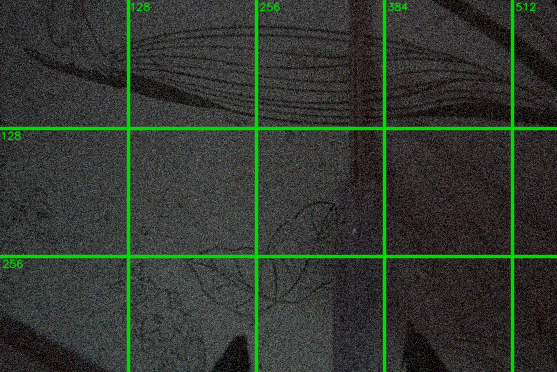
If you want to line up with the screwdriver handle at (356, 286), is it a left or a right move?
right

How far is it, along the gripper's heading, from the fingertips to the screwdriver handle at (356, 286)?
3.4 cm

